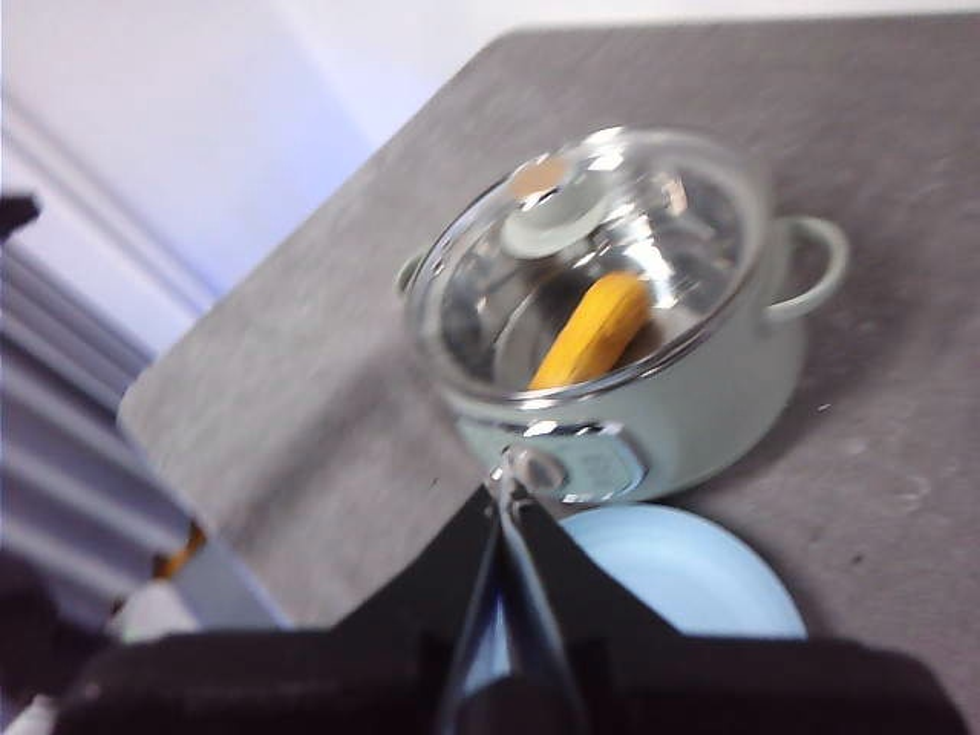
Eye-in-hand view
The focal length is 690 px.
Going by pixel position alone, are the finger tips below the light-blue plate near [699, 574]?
No.
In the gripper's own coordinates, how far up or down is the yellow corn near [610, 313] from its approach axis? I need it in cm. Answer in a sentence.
In the gripper's own frame, the vertical correction needed to align with the yellow corn near [610, 313] is 6.2 cm down.
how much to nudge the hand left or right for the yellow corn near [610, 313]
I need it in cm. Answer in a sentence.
Taken left-right from the claw, the yellow corn near [610, 313] is located 7.3 cm right.
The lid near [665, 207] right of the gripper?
Yes
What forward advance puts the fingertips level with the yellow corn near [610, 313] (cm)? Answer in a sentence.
The along-axis distance from the fingertips to the yellow corn near [610, 313] works out to 32.7 cm.
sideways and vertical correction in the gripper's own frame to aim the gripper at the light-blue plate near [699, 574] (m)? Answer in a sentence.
The in-plane displacement from the gripper axis to the light-blue plate near [699, 574] amounts to 0.117 m right and 0.191 m down.
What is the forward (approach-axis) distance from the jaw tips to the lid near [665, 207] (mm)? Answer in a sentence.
Along where the gripper points, the separation between its tips and the lid near [665, 207] is 383 mm.
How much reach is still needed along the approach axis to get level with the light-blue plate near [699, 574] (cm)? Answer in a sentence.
Projected onto the approach axis, the distance from the fingertips to the light-blue plate near [699, 574] comes to 22.1 cm.
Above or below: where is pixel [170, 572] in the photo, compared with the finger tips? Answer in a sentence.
In the photo, pixel [170, 572] is below the finger tips.
